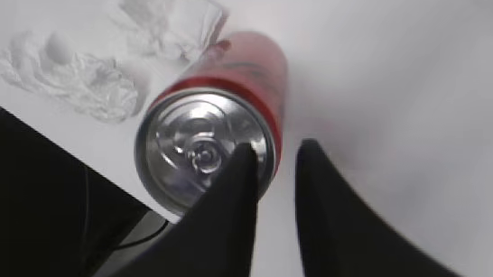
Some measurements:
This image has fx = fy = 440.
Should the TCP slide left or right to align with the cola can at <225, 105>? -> Left
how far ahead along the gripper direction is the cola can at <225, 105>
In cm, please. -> Around 4.5 centimetres
